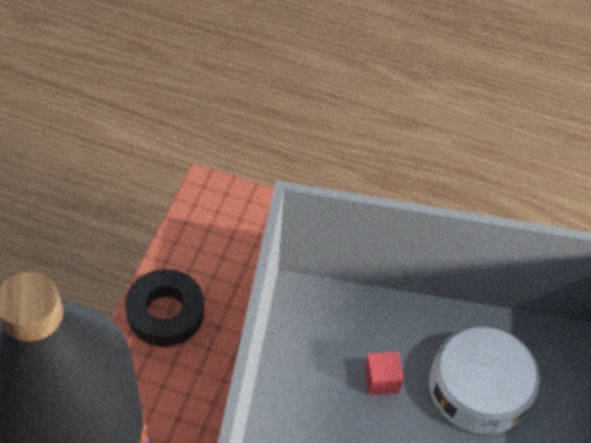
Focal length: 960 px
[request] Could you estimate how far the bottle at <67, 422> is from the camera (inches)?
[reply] 19.7 inches
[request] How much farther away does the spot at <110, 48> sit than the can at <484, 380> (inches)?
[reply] 50.8 inches
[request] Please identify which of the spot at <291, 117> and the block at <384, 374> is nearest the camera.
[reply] The block at <384, 374>
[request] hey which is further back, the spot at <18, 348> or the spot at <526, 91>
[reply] The spot at <526, 91>
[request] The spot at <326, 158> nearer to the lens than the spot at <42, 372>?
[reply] No
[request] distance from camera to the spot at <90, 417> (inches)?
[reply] 20.0 inches
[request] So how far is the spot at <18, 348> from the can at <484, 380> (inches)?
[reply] 16.0 inches
